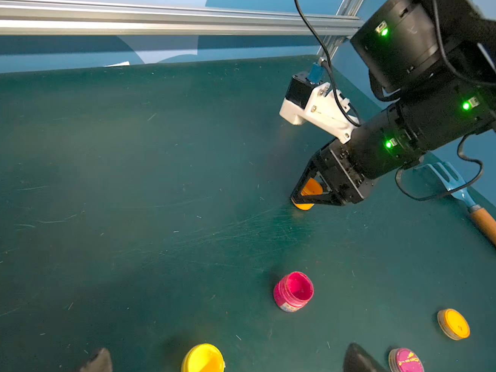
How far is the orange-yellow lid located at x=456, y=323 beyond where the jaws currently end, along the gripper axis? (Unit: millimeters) That'd be 158 millimeters.
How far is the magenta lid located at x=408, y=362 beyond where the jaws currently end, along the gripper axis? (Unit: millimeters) That'd be 107 millimeters.
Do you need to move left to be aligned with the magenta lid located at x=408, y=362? No.
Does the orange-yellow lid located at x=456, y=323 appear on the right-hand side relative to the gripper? Yes.
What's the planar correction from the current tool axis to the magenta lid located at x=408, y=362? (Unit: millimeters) Aligning the claw with the magenta lid located at x=408, y=362 in gripper coordinates takes 193 millimeters to the right and 169 millimeters down.
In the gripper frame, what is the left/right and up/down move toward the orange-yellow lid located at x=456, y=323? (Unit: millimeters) It's 287 millimeters to the right and 174 millimeters down.
